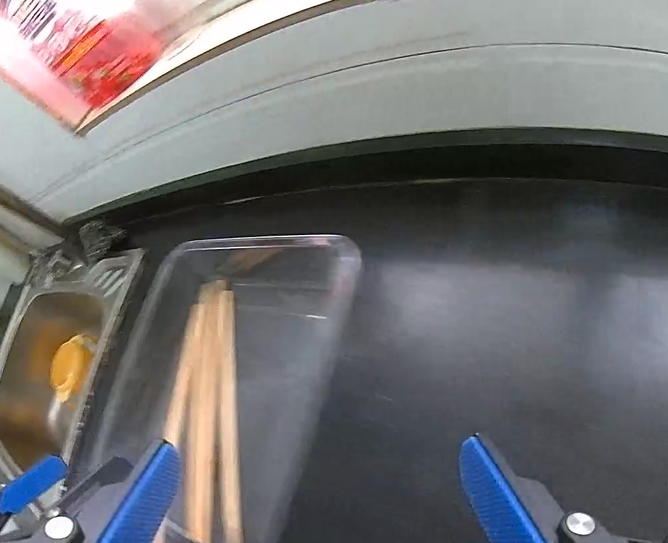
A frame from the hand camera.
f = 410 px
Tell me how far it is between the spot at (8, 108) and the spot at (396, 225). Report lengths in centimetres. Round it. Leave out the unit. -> 51
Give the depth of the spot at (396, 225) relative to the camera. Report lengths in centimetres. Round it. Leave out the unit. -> 33
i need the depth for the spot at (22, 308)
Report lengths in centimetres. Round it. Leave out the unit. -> 69
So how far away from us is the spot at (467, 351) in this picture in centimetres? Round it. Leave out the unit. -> 25
